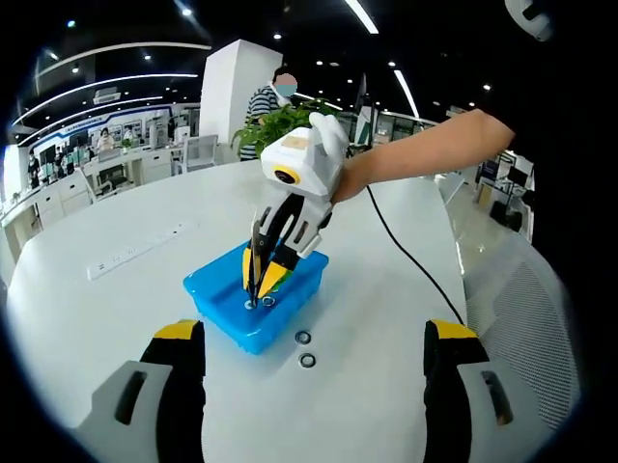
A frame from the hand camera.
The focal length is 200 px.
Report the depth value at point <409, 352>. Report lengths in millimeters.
about 204 mm

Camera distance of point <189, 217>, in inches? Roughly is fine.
about 18 in

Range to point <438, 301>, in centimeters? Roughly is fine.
about 29 cm

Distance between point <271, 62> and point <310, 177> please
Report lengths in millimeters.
about 3948 mm

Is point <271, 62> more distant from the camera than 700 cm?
no

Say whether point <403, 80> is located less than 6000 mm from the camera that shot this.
yes

